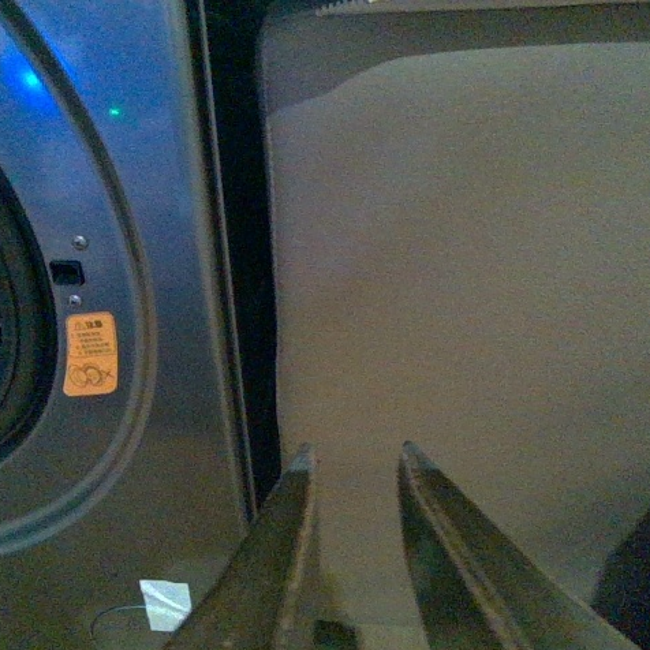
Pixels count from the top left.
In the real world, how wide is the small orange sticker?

3.5 cm

